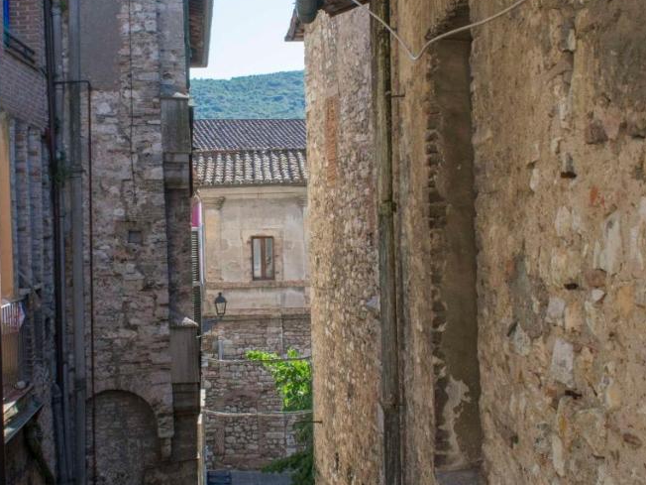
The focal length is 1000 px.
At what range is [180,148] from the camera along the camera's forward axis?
10.5m

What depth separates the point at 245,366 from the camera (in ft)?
69.9

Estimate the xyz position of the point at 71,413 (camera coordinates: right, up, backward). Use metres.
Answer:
(-2.53, -1.72, -9.95)

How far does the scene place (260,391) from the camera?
2140cm

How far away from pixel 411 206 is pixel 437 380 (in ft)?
2.90

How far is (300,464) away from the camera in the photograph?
16.3 meters

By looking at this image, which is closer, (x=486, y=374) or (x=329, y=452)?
(x=486, y=374)

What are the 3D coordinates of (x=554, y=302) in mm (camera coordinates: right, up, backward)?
(613, -157, -2751)

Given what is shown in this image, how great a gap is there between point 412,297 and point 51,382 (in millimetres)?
5504

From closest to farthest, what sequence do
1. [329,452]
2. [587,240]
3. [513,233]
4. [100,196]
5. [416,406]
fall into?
[587,240], [513,233], [416,406], [100,196], [329,452]

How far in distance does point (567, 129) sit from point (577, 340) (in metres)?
0.53

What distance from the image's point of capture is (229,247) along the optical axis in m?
21.8

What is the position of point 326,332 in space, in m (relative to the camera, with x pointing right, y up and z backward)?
(0.03, -1.13, -12.65)

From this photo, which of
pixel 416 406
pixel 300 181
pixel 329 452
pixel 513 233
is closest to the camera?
pixel 513 233

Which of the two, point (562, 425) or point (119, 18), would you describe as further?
point (119, 18)

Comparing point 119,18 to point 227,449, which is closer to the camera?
point 119,18

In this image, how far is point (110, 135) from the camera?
10.3 metres

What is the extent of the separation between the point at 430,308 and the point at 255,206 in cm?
1797

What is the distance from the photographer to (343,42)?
10.9 m

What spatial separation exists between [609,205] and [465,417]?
83.7 inches

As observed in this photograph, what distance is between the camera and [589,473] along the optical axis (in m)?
2.47

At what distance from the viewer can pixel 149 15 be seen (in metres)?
10.5

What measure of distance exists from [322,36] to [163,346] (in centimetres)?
436
